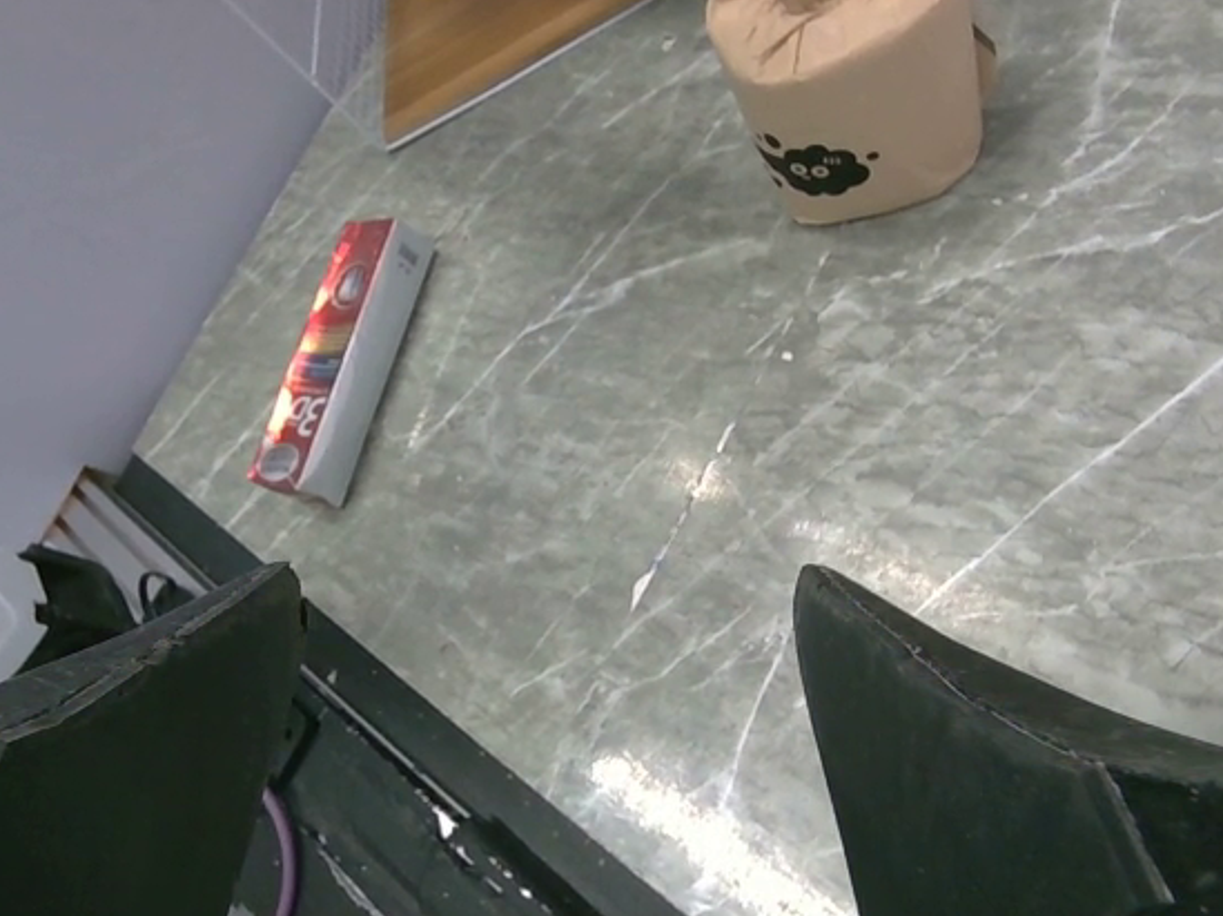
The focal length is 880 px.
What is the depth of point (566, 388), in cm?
51.7
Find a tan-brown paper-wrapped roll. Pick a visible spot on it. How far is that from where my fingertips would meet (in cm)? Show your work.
Where the fingertips would meet: pixel (544, 588), depth ≈ 14.9 cm
Tan-brown paper-wrapped roll: pixel (843, 43), depth ≈ 35.7 cm
Forward = object depth - fingertip depth = 35.7 - 14.9 = 20.8 cm
Right of the fingertips ≈ 11.5 cm
Down from the fingertips ≈ -19.7 cm
Straight-line distance = sqrt(forward^2 + right^2 + down^2) = sqrt(20.8^2 + 11.5^2 + (-19.7)^2) = 30.9 cm
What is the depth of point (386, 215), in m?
0.666
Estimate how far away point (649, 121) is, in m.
0.557
